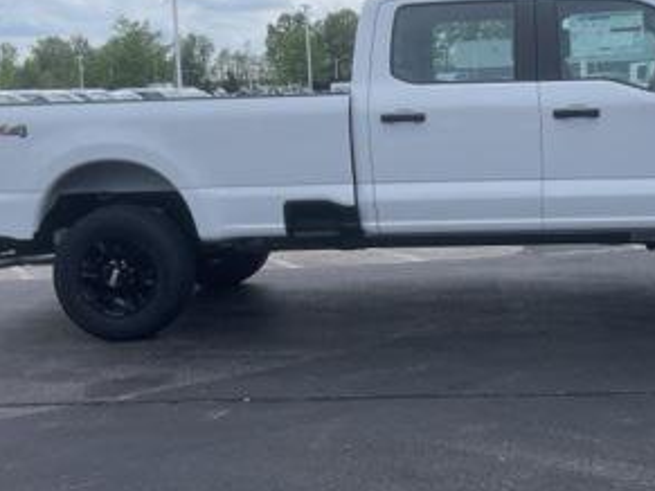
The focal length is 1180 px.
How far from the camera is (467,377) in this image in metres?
6.40

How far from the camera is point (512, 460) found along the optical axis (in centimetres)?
499

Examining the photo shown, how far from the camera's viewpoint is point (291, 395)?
20.7 feet

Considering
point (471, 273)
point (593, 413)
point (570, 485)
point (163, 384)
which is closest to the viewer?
point (570, 485)

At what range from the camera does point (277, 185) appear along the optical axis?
7.30 meters

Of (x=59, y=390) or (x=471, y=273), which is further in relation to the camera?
(x=471, y=273)

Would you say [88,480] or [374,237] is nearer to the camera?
[88,480]

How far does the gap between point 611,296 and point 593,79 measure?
2.01 metres

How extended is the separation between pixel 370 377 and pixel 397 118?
1.58 meters

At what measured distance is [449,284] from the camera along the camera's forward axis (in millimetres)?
9213

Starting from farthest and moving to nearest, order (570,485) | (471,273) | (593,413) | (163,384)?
1. (471,273)
2. (163,384)
3. (593,413)
4. (570,485)

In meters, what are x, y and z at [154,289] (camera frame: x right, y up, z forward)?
(-1.08, -0.27, 7.66)

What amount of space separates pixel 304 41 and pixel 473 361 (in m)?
47.1

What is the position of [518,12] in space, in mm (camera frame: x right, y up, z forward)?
(1159, 1417, 7075)

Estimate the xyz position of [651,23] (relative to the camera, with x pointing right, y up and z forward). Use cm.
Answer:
(195, 134, 694)

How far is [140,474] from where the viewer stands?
5.22 m

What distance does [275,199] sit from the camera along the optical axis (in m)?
7.32

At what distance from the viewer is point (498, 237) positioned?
7.15 metres

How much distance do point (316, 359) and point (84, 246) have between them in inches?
66.5

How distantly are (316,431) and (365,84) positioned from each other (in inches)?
95.4

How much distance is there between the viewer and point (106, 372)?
23.3 feet

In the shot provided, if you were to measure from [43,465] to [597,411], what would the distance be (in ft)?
8.31

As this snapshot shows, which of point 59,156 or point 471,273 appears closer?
point 59,156
